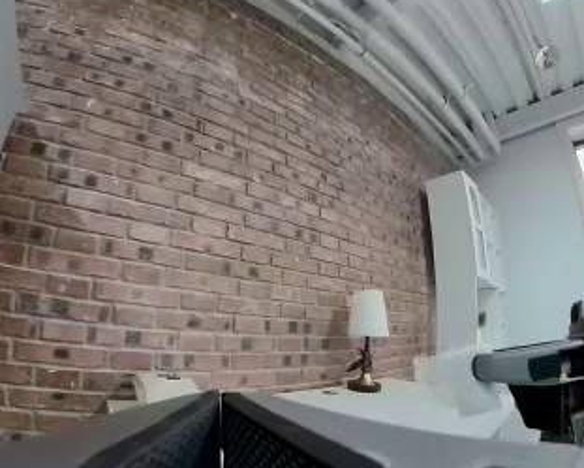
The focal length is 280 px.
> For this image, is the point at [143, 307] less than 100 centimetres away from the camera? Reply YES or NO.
YES
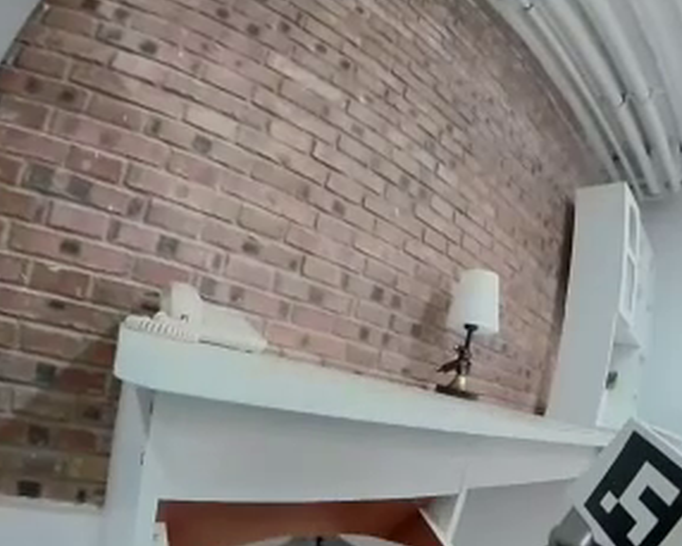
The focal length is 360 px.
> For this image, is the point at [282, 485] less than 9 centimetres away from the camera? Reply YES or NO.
NO
